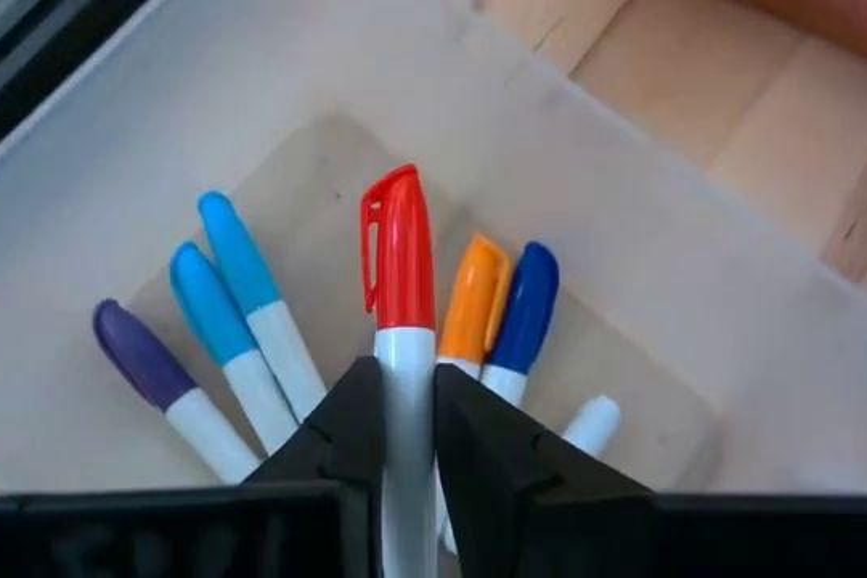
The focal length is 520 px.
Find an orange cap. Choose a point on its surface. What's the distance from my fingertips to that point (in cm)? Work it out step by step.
Where the fingertips would meet: at (415, 384), depth: about 11.0 cm
Orange cap: at (482, 273), depth: about 15.1 cm
Forward = object depth - fingertip depth = 15.1 - 11.0 = 4.1 cm
Right of the fingertips: about 2.3 cm
Down from the fingertips: about -2.5 cm
Total distance = sqrt(forward^2 + right^2 + down^2) = sqrt(4.1^2 + 2.3^2 + (-2.5)^2) = 5.3 cm
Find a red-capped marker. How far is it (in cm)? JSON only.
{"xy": [400, 291], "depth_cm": 10.4}
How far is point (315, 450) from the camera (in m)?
0.068
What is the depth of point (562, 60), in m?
0.171
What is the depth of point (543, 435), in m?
0.073
